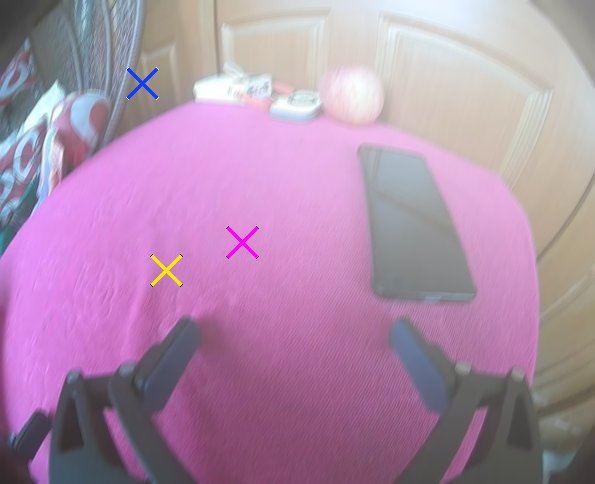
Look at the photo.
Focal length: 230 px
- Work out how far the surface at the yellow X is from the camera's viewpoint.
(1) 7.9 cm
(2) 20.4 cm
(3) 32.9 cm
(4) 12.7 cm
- (4) 12.7 cm
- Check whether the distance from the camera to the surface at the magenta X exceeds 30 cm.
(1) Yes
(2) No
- (2) No
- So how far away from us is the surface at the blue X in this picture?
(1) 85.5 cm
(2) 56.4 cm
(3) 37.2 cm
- (3) 37.2 cm
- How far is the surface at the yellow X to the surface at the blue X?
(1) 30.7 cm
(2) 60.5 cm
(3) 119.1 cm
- (2) 60.5 cm
